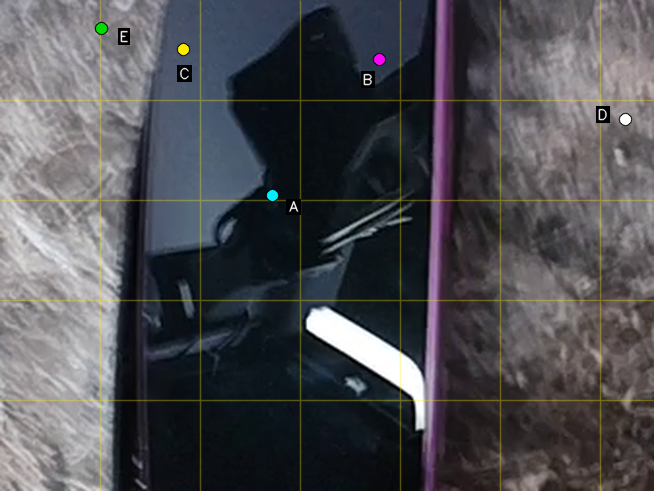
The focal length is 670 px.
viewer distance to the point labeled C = 15 centimeters
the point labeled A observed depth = 13 centimeters
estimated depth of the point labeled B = 13 centimeters
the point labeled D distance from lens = 13 centimeters
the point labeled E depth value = 18 centimeters
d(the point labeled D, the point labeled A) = 8 centimeters
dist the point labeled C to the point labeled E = 5 centimeters
